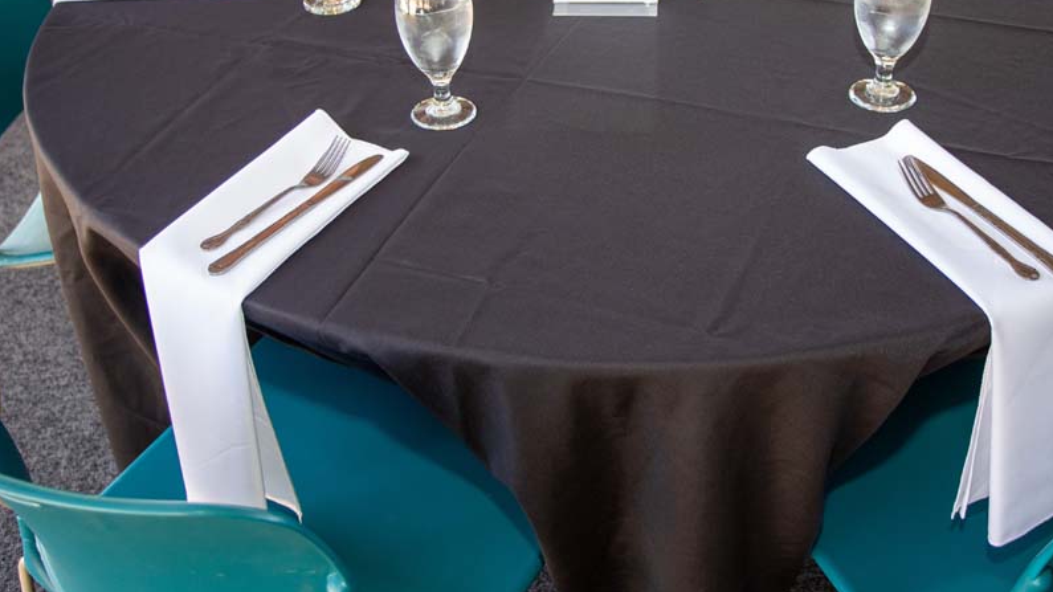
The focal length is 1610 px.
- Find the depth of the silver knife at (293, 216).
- About 60.4in.
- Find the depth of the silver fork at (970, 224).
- About 60.1in.
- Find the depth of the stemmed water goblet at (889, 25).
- About 64.7in.
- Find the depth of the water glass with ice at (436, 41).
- About 64.1in.
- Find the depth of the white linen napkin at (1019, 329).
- About 56.4in.
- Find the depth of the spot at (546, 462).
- About 57.8in.
